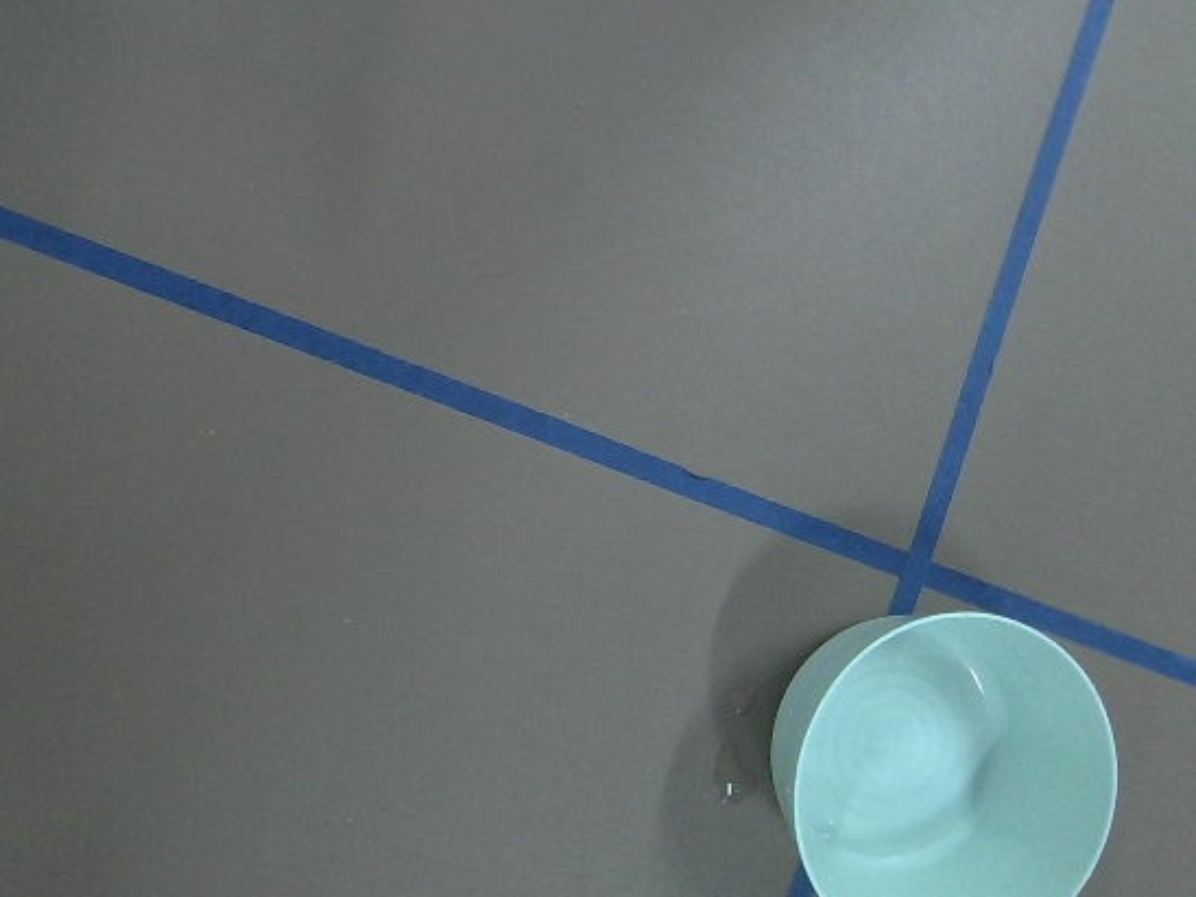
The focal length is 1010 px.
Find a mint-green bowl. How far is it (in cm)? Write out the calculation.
Location: (943, 764)
Opposite edges: (769, 761), (1118, 761)
Apparent span = 1118 - 769 = 349 px
True span ≈ 13.3 cm
Depth = focal length * true span / apparent span = 1010 * 13.3 / 349 = 38.5 cm
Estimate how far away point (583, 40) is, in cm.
36.9
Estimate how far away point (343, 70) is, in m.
0.36
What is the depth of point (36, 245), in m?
0.34
